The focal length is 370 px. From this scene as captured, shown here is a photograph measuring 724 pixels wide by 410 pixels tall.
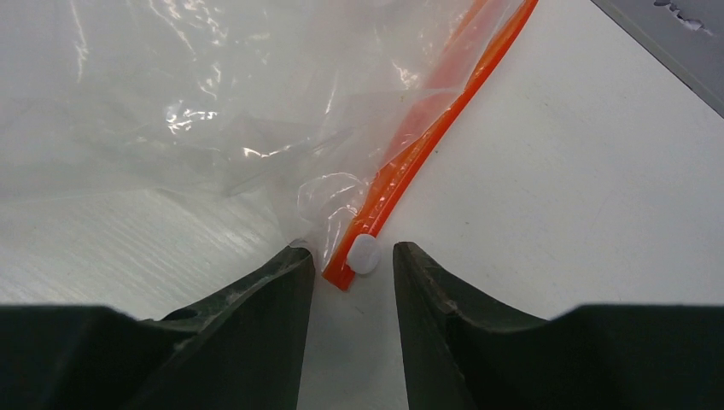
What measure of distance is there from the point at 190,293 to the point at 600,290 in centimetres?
19.1

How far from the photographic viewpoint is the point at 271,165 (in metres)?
0.152

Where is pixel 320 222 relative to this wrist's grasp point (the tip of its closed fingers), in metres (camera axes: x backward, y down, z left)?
(-0.004, -0.010, 0.014)

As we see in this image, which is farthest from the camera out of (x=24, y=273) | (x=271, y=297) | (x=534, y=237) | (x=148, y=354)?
(x=534, y=237)

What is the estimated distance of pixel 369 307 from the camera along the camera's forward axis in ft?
0.510

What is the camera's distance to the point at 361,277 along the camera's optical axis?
0.512 feet

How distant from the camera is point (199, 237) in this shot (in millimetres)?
145

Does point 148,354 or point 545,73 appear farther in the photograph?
point 545,73

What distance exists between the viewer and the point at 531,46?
0.645ft

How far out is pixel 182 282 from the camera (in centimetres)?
14.1

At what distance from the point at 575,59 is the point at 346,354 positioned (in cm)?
19.6

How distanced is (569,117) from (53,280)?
24.3 centimetres

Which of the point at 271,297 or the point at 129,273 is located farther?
the point at 129,273

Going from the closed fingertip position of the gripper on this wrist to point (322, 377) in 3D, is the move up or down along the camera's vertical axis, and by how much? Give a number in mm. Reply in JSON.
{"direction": "down", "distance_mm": 52}

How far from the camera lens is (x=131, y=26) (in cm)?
15.0

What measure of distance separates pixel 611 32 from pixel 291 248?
0.724 ft

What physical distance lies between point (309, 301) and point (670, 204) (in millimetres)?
211

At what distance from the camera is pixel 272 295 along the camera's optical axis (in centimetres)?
9.2

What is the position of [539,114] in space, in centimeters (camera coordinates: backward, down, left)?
(-19.1, -4.7, -9.4)

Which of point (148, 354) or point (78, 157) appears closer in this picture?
point (148, 354)

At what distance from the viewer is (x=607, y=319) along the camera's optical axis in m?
0.035

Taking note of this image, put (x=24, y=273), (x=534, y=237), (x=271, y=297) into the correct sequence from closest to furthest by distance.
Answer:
(x=271, y=297)
(x=24, y=273)
(x=534, y=237)

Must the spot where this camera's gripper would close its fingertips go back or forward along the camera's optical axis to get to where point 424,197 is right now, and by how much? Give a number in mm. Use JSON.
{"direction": "forward", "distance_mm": 20}

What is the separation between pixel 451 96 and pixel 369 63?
0.042 meters

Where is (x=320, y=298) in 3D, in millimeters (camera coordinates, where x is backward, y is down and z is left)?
(-152, 39, 16)

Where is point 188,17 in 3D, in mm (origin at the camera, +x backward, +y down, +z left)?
(-156, -80, 73)

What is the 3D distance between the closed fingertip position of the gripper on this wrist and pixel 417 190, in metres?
0.042
